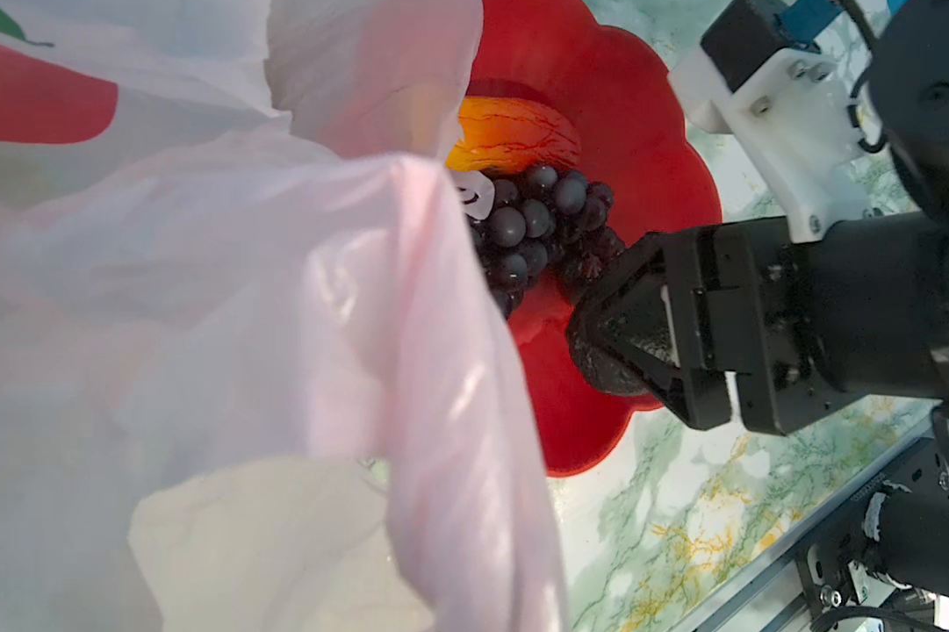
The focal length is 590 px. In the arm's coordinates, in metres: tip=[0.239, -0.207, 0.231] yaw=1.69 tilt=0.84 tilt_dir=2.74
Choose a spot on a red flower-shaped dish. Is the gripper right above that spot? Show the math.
Red flower-shaped dish: pixel (564, 61)
Going straight down, the gripper lands at: (261, 442)
Offset right in the image ≈ 0.155 m
Offset up in the image ≈ 0.207 m
Image right, in the arm's axes = (cos(yaw), sin(yaw)) = (cos(1.69), sin(1.69)) = (-0.119, 0.993)
Image up, in the arm's axes = (-sin(yaw), cos(yaw)) = (-0.993, -0.119)
Move = offset right × image right + offset up × image up = 0.155 × (-0.119, 0.993) + 0.207 × (-0.993, -0.119) = (-0.224, 0.129) m
Goal = tip + move = (0.239, -0.207) + (-0.224, 0.129) = (0.015, -0.078) m
Length of the move = √((-0.224)² + 0.129²) = 0.258 m
Lined up (within 0.02 m)? 0.258 ≥ 0.02, so no
